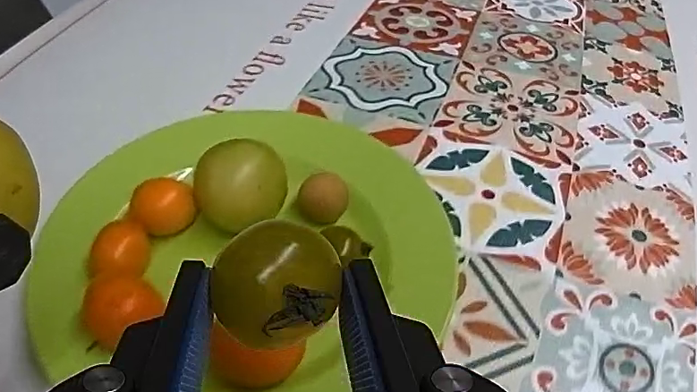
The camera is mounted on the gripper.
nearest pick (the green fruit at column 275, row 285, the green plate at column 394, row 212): The green fruit.
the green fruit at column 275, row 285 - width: 2.9 cm.
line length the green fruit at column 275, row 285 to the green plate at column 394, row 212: 18.8 cm.
